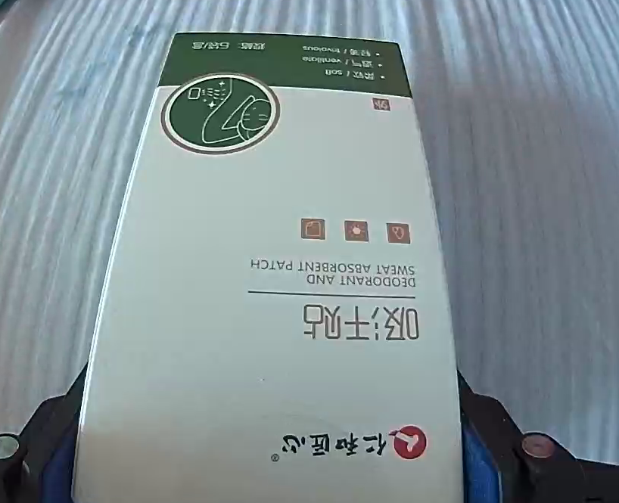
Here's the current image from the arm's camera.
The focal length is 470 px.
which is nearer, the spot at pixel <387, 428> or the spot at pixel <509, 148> spot at pixel <387, 428>
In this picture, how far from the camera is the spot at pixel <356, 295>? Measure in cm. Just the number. 9.1
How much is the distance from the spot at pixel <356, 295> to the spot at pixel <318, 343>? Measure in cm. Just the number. 1.2
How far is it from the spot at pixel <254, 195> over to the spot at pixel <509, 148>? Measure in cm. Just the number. 11.6
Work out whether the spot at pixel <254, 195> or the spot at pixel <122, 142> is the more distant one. spot at pixel <122, 142>
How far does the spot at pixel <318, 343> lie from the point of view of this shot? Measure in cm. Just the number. 8.5
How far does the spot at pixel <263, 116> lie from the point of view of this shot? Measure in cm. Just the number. 11.3
